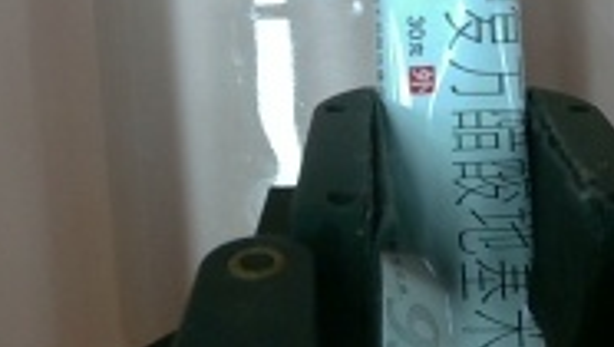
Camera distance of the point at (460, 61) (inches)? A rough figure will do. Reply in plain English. Measured from the camera, the point at (460, 61) is 4 in away.
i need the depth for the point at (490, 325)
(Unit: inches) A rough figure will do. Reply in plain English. The point at (490, 325) lies at roughly 4 in from the camera.
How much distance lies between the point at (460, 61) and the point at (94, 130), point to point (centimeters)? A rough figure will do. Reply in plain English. Straight-line distance, the point at (460, 61) to the point at (94, 130): 14 cm.
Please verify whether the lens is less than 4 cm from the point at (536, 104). nope
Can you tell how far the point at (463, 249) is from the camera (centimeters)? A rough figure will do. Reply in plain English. The range from the camera to the point at (463, 249) is 9 cm.
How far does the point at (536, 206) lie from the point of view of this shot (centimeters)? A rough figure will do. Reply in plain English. The distance between the lens and the point at (536, 206) is 9 cm.
